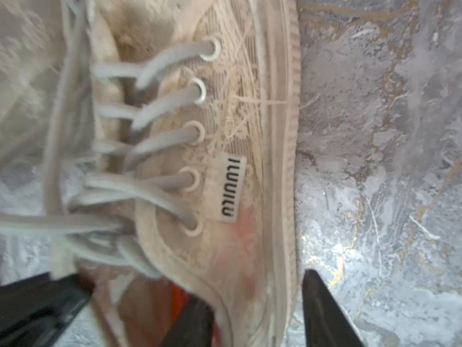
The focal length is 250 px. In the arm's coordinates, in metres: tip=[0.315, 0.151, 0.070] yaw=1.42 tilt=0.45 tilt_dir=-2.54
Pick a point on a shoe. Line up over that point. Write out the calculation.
Shoe: pixel (187, 17)
Where the gripper would land: (293, 220)
Offset right in the image ≈ -0.035 m
Offset up in the image ≈ 0.095 m
Image right, in the arm's axes = (cos(yaw), sin(yaw)) = (cos(1.42), sin(1.42)) = (0.150, 0.989)
Image up, in the arm's axes = (-sin(yaw), cos(yaw)) = (-0.989, 0.150)
Move = offset right * image right + offset up * image up = -0.035 * (0.150, 0.989) + 0.095 * (-0.989, 0.150) = (-0.099, -0.020) m
Goal = tip + move = (0.315, 0.151) + (-0.099, -0.020) = (0.216, 0.131) m
Length of the move = sqrt((-0.099)^2 + (-0.020)^2) = 0.101 m
Lined up already (within 0.02 m)? 0.101 >= 0.02, so no
